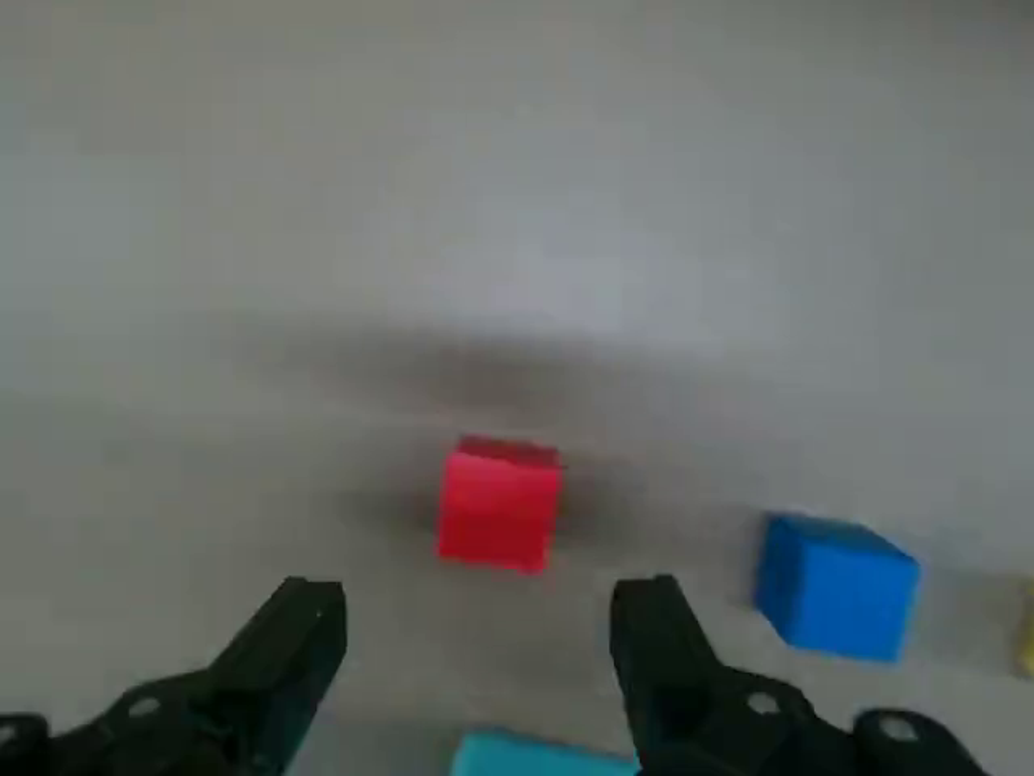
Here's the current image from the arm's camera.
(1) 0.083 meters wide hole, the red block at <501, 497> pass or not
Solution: yes
